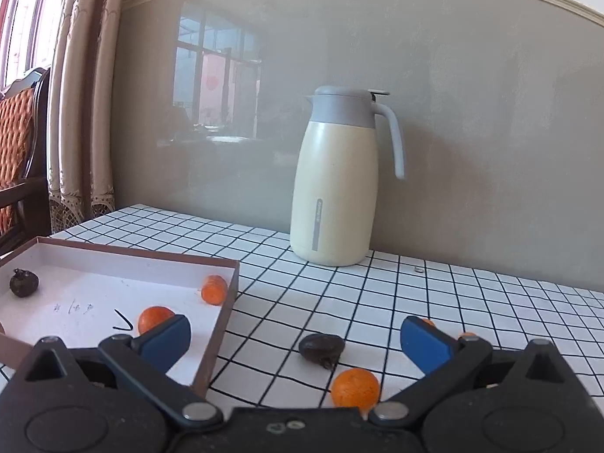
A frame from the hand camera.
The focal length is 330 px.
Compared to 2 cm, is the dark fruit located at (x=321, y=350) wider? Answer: Yes
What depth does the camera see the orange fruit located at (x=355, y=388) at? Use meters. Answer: Roughly 0.229 m
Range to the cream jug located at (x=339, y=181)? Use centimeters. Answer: Roughly 45.7 cm
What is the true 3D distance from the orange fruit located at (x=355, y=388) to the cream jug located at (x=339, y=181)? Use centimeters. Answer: Roughly 30.3 cm
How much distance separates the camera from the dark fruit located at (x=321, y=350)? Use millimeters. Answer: Roughly 285 mm
